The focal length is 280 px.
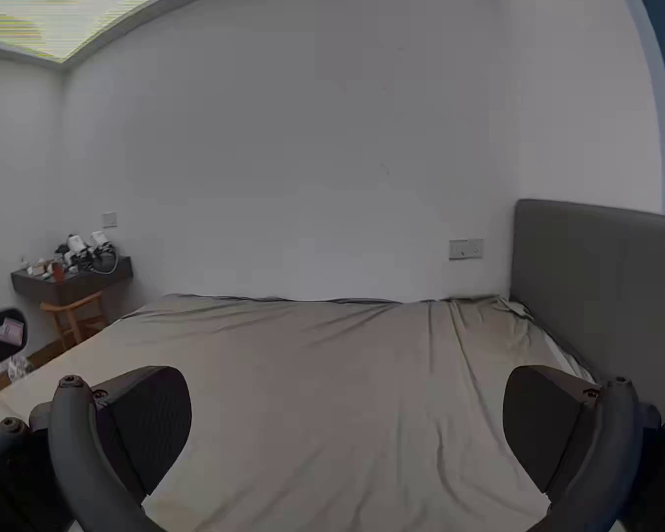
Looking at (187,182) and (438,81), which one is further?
(187,182)

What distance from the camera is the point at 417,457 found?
510 millimetres

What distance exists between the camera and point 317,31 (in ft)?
3.490

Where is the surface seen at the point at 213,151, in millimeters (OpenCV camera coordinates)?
(-626, -581, 1301)

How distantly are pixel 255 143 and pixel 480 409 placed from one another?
1.400 meters

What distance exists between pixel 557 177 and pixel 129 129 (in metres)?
2.300

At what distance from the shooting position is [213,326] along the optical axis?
1178mm

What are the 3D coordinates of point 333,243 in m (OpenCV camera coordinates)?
(0.007, -0.110, 1.346)

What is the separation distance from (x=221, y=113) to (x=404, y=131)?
3.066ft

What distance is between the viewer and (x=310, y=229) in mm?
1344

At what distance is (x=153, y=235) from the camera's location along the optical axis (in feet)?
4.881

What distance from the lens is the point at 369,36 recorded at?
104.3cm

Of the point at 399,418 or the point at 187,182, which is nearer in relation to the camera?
the point at 399,418

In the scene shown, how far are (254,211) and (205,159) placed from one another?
0.397 meters

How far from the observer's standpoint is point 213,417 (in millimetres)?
655

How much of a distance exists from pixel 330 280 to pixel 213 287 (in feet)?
2.217

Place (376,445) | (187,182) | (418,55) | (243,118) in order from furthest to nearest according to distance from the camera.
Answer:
(187,182), (243,118), (418,55), (376,445)

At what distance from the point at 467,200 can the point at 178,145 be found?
5.079 ft

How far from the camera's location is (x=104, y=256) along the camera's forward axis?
57.26 inches

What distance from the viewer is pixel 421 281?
1339 mm

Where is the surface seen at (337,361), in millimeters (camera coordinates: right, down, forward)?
(16, 322, 919)

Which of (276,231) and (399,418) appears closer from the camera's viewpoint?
(399,418)

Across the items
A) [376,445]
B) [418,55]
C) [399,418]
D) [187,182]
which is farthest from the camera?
[187,182]
